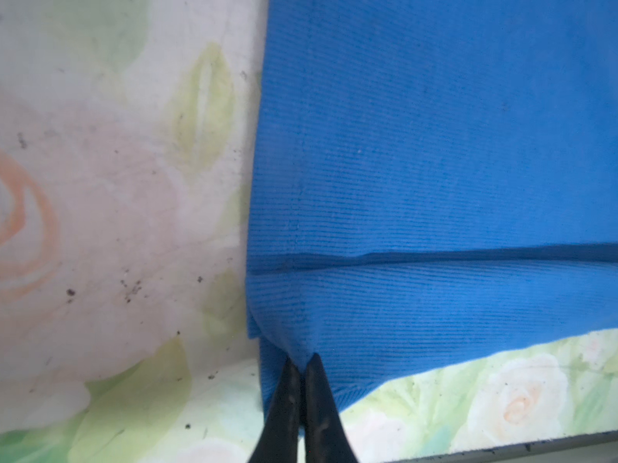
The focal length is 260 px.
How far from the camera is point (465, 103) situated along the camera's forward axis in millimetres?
102

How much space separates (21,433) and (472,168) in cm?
18.7

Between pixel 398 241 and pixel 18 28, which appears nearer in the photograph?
pixel 18 28

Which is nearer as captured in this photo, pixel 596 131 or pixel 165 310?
pixel 165 310

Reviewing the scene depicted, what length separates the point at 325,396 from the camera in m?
0.074

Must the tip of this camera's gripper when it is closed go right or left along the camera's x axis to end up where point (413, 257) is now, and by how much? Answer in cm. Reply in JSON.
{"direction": "right", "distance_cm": 4.6}

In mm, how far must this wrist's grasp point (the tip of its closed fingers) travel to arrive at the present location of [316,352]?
11

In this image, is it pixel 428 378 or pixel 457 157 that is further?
pixel 428 378

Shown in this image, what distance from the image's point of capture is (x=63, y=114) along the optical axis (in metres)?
0.071

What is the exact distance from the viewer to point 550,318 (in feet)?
0.476

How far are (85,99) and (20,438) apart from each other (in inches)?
4.18

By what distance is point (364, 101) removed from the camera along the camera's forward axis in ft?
0.303

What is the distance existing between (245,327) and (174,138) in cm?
6.8

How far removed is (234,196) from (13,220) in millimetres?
62

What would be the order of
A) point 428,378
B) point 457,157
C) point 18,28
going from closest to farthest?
point 18,28, point 457,157, point 428,378

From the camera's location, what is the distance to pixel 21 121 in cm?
6.9

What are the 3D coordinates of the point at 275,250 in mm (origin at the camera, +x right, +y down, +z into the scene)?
(-12, 6, 96)

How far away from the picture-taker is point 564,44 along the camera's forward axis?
4.34 inches

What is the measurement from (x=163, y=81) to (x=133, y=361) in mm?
89

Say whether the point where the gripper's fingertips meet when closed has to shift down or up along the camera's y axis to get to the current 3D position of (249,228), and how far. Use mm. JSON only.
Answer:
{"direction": "up", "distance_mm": 49}

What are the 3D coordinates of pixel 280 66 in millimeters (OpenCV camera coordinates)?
(-9, -51, 84)

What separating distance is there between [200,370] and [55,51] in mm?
105

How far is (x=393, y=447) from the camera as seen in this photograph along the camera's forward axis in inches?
5.58

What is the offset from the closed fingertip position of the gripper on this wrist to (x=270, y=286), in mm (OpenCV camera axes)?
(-12, -29, 0)

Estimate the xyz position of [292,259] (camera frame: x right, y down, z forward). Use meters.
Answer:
(-0.007, 0.010, 0.098)

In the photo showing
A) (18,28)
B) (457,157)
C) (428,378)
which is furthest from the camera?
(428,378)

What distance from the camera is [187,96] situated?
3.13 inches
